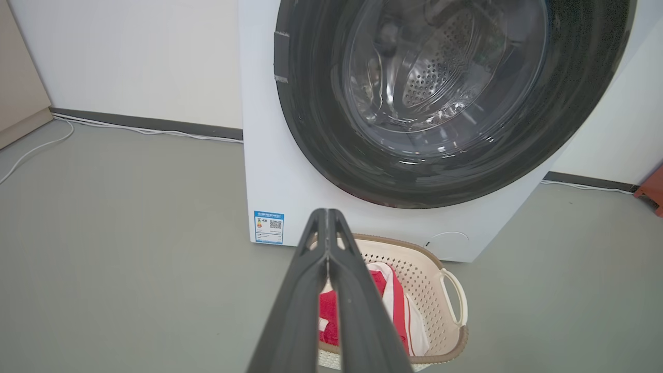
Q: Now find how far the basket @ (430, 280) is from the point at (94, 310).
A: 0.679 m.
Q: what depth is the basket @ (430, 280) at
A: 0.516 m.
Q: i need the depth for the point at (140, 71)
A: 0.929 m.
